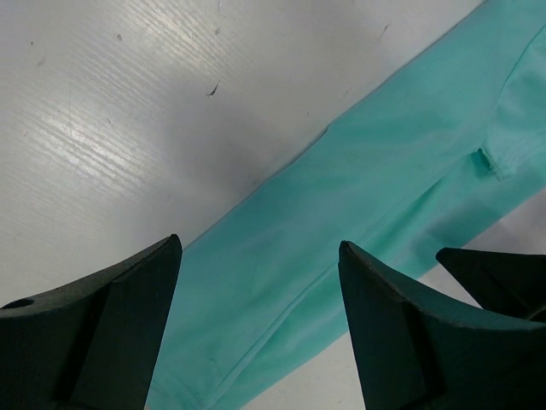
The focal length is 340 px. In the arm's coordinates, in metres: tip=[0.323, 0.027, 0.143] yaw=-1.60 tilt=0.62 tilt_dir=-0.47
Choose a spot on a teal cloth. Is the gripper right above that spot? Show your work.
Teal cloth: at (440, 153)
Spot straight below the gripper: (218, 177)
Offset right in the image ≈ 0.205 m
Offset up in the image ≈ 0.014 m
Image right, in the arm's axes = (cos(yaw), sin(yaw)) = (cos(-1.60), sin(-1.60)) = (-0.029, -1.000)
Image up, in the arm's axes = (-sin(yaw), cos(yaw)) = (1.000, -0.029)
Move = offset right × image right + offset up × image up = 0.205 × (-0.029, -1.000) + 0.014 × (1.000, -0.029) = (0.008, -0.205) m
New position = tip + move = (0.323, 0.027) + (0.008, -0.205) = (0.331, -0.178) m
Distance to move = √(0.008² + (-0.205)²) = 0.205 m
Lined up (within 0.02 m)? 0.205 ≥ 0.02, so no
